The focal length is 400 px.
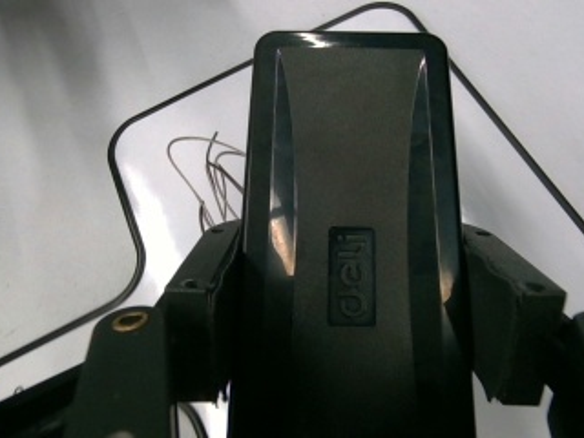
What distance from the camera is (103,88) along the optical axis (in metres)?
0.21

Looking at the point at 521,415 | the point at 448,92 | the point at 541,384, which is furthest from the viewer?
the point at 521,415

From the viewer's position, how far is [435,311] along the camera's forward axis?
7.2cm

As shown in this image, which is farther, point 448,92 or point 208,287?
point 448,92

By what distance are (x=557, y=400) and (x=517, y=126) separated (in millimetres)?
137

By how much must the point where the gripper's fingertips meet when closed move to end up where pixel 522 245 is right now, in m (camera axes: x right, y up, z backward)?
(0.075, -0.004, -0.034)

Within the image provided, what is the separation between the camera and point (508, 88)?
0.17 metres

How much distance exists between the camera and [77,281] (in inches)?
6.86

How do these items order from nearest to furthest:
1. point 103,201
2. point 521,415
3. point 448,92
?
point 448,92 < point 521,415 < point 103,201

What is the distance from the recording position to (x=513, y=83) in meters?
0.17

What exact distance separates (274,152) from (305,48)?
0.083 ft

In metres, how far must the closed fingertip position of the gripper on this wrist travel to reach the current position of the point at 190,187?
0.09

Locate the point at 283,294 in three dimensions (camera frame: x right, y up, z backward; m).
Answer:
(-0.001, -0.014, -0.075)

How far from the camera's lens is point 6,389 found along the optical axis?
16.1 centimetres

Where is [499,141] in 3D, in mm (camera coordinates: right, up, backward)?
(86, 32, -162)

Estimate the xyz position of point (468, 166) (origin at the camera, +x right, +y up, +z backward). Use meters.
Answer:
(0.072, 0.021, -0.160)

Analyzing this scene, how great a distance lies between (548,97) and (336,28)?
0.10 m

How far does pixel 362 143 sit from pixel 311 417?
0.05 meters

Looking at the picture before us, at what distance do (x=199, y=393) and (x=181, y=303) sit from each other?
0.02 metres

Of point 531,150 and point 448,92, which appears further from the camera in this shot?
point 531,150

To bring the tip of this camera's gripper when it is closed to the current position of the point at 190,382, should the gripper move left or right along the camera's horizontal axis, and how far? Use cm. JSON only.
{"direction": "left", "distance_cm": 2.9}

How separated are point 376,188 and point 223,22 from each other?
174 millimetres

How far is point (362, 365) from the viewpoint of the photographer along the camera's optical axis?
0.231ft

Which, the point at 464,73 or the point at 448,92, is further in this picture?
the point at 464,73

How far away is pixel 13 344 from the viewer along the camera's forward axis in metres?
0.17

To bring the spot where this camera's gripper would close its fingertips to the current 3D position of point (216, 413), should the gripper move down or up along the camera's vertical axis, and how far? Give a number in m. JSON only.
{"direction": "down", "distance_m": 0.061}

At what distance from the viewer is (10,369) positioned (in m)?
0.16
